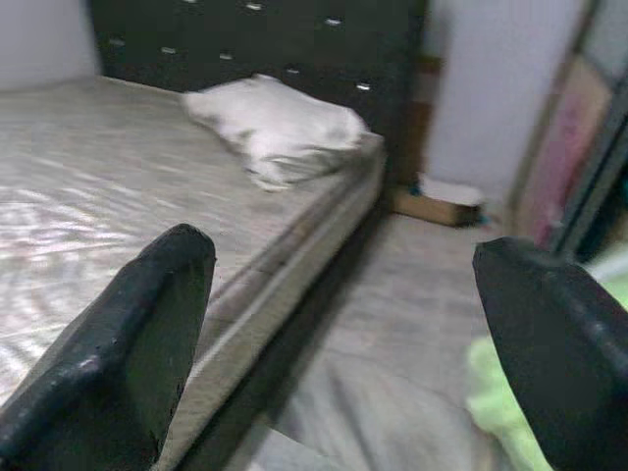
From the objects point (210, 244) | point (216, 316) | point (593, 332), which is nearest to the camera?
point (593, 332)

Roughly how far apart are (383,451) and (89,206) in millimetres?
834

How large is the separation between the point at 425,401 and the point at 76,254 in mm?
843

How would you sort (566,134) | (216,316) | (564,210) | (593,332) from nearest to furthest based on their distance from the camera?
(593,332) → (216,316) → (564,210) → (566,134)

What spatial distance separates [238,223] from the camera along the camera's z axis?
0.843m

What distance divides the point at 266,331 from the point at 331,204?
358mm

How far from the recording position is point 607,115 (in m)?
0.797

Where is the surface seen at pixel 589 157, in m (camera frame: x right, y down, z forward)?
(0.569, -0.152, 0.824)

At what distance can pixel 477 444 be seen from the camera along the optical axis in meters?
0.902

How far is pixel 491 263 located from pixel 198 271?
0.068 meters

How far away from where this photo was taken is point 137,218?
2.736 feet

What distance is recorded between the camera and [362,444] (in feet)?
2.922

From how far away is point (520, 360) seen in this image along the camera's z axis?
0.270 feet

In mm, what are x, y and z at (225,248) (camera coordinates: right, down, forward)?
(-171, 34, 769)

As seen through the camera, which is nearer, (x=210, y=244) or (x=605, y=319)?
(x=605, y=319)

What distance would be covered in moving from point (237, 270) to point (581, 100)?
3.082 ft

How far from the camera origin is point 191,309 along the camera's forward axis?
8.5 cm

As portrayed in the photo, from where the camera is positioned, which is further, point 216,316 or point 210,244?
point 216,316

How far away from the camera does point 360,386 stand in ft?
3.304

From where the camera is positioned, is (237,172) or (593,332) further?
(237,172)

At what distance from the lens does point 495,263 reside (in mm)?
93

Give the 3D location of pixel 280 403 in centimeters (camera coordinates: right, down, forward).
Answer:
(-8.0, 41.0, 94.8)

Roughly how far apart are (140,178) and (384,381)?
2.622ft
